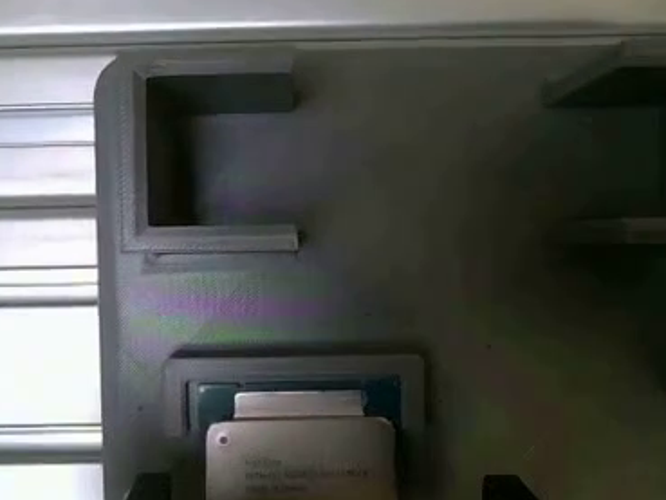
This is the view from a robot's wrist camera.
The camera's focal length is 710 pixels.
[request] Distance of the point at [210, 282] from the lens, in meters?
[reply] around 0.166 meters
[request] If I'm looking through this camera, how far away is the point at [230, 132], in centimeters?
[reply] around 16.7 centimeters
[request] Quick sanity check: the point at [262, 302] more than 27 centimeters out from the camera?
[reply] no
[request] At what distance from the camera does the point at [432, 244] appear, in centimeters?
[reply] around 17.0 centimeters
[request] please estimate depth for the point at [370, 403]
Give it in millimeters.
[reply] around 157 millimeters
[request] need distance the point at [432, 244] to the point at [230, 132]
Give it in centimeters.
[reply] around 5.4 centimeters
